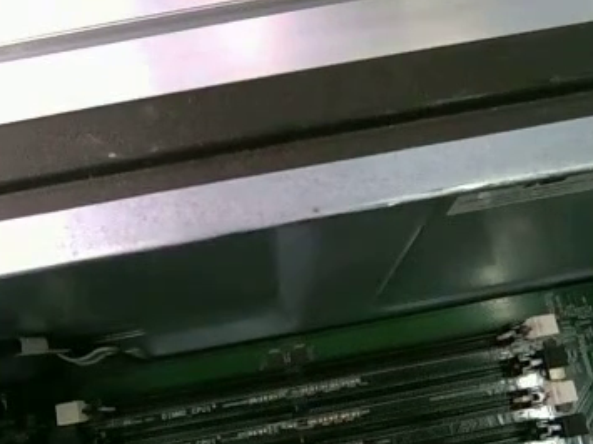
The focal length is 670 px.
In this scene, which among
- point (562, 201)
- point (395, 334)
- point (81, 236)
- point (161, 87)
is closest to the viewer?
point (81, 236)

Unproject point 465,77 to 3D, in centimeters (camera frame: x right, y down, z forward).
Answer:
(2.0, -1.7, 8.1)

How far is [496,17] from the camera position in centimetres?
28.0

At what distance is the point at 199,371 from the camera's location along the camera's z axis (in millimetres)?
215

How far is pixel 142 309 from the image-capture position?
16.9cm

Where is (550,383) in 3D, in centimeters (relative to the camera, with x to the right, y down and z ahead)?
(7.6, 4.9, 20.0)

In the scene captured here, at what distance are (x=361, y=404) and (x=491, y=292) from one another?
5.5cm

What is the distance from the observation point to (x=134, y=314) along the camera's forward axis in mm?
172

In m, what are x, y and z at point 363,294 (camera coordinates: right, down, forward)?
(0.019, 0.021, 0.187)

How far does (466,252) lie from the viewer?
16.0 cm

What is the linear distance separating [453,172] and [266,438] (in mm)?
153

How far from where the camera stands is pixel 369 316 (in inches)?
8.63

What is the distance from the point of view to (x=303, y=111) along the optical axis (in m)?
0.079

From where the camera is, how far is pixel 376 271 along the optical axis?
16.3 cm

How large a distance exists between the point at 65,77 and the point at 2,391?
12.9cm

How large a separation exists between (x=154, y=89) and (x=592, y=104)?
0.699 feet

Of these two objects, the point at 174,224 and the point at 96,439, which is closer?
the point at 174,224

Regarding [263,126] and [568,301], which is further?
[568,301]

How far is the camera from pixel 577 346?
8.72 inches

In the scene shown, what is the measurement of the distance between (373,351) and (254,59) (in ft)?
0.423

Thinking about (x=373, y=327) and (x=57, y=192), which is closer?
(x=57, y=192)

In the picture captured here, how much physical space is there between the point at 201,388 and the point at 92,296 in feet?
0.255

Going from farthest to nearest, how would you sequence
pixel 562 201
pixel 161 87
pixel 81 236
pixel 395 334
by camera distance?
1. pixel 161 87
2. pixel 395 334
3. pixel 562 201
4. pixel 81 236
